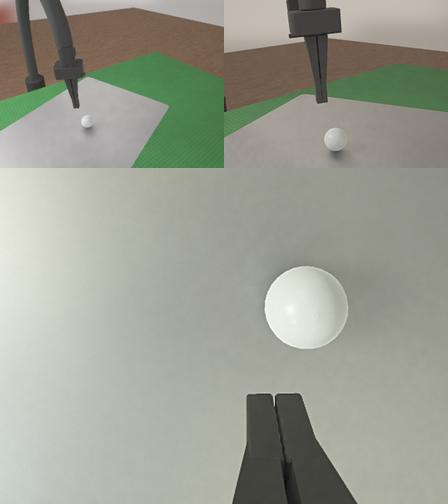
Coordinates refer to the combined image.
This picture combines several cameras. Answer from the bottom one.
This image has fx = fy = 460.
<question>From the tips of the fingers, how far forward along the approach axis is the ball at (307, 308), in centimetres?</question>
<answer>6.7</answer>
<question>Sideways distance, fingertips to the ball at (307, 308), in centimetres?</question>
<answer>2.0 right</answer>
